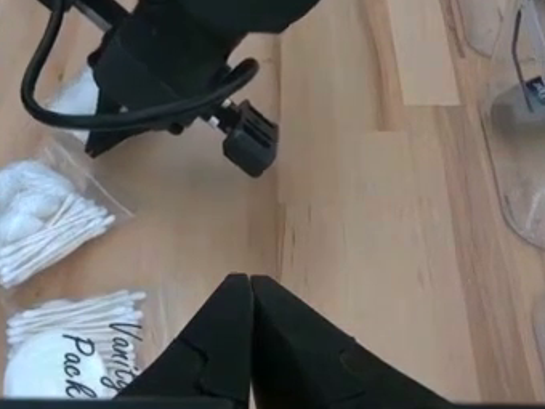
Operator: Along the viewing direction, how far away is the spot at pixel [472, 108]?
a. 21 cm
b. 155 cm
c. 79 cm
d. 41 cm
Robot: d
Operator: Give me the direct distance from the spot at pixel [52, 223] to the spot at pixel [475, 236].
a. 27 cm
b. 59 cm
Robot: a
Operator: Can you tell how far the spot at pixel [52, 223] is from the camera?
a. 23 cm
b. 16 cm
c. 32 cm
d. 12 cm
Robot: c
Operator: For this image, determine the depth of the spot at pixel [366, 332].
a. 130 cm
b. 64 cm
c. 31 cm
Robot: c
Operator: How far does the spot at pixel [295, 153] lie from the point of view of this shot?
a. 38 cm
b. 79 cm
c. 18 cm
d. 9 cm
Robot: a
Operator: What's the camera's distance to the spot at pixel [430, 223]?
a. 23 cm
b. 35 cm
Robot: b
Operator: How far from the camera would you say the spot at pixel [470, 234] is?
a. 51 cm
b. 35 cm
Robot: b
